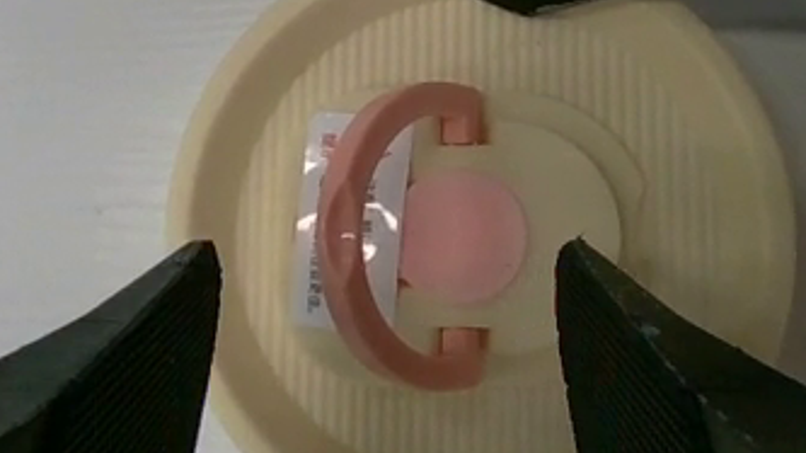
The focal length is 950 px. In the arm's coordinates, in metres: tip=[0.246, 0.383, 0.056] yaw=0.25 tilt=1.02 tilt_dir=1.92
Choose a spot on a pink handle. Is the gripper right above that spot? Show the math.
Pink handle: pixel (456, 369)
Spot straight below the gripper: (399, 270)
Offset right in the image ≈ 0.010 m
Offset up in the image ≈ -0.017 m
Image right, in the arm's axes = (cos(yaw), sin(yaw)) = (cos(0.25), sin(0.25)) = (0.969, 0.247)
Image up, in the arm's axes = (-sin(yaw), cos(yaw)) = (-0.247, 0.969)
Move = offset right * image right + offset up * image up = 0.010 * (0.969, 0.247) + (-0.017) * (-0.247, 0.969) = (0.014, -0.014) m
Target = tip + move = (0.246, 0.383) + (0.014, -0.014) = (0.260, 0.369) m
Distance to move = sqrt(0.014^2 + (-0.014)^2) = 0.01980 m
Lined up (within 0.02 m)? 0.01980 < 0.02, so yes
